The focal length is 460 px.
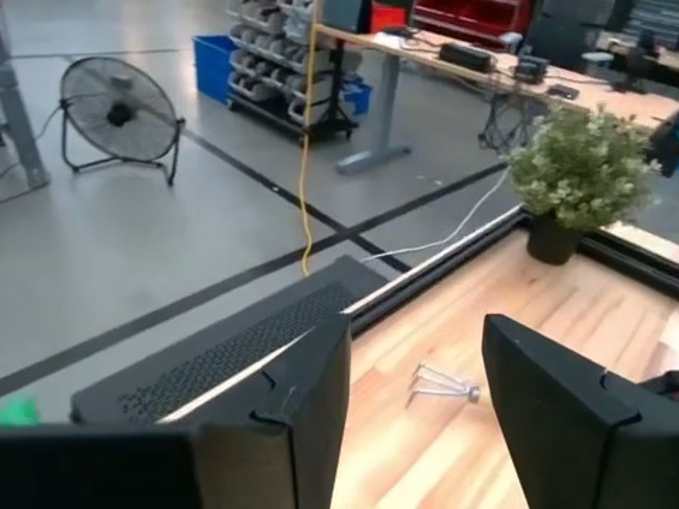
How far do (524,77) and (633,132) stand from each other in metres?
1.61

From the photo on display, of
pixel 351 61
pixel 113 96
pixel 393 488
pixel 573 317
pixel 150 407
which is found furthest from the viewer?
pixel 351 61

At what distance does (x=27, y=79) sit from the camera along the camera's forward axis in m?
3.34

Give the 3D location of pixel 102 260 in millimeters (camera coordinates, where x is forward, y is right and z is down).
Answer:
(1942, -959, 26)

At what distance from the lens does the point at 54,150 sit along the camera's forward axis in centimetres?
267.4

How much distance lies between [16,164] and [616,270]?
281.7 centimetres

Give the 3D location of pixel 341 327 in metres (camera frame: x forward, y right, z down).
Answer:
(0.097, 0.001, 0.015)

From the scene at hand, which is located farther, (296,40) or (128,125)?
(296,40)

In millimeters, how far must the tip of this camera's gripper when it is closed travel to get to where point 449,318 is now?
441

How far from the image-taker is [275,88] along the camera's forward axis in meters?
3.16

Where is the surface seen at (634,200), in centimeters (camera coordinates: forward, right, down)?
(55.0, 37.5, -7.0)

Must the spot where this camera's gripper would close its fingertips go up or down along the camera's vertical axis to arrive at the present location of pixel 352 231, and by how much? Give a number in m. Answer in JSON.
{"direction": "up", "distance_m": 0.137}

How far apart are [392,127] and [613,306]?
324.4 centimetres

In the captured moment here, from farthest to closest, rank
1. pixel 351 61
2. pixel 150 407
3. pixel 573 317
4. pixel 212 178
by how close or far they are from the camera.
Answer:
pixel 351 61
pixel 212 178
pixel 150 407
pixel 573 317

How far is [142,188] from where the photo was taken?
2466 mm

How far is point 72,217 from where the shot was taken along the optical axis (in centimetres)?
218.9

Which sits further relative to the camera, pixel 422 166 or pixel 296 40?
pixel 422 166

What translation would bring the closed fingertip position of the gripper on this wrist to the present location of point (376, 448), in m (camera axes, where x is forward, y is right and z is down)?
(0.276, 0.013, 0.145)

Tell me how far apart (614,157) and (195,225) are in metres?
1.98

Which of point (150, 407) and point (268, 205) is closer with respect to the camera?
point (150, 407)

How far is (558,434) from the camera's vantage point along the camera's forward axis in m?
0.07

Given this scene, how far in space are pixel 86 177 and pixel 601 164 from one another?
2.58 m

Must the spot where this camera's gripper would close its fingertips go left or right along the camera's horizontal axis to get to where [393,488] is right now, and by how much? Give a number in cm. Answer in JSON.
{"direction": "right", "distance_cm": 2.4}

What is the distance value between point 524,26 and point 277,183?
319.1cm

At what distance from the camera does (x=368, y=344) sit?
0.49 meters

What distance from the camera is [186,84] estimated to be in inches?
153.72

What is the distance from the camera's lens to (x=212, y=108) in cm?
356.6
